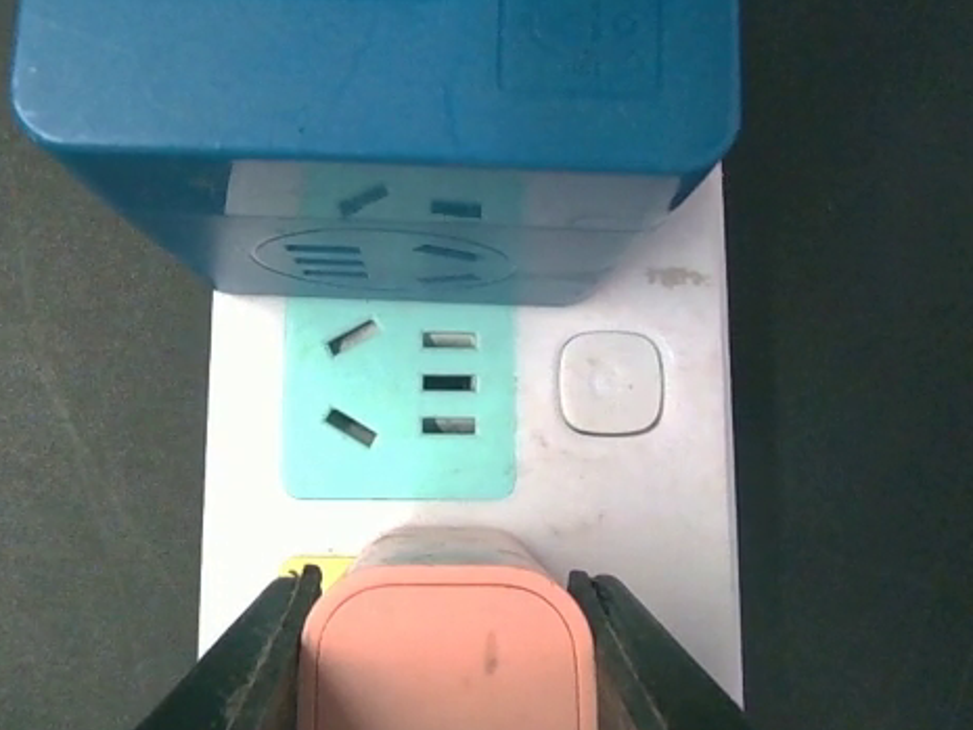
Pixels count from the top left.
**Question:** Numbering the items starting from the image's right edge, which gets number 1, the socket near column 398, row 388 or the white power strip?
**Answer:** the white power strip

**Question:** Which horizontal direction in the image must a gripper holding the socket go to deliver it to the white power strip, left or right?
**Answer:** right

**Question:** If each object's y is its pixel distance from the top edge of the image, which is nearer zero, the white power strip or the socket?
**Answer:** the socket

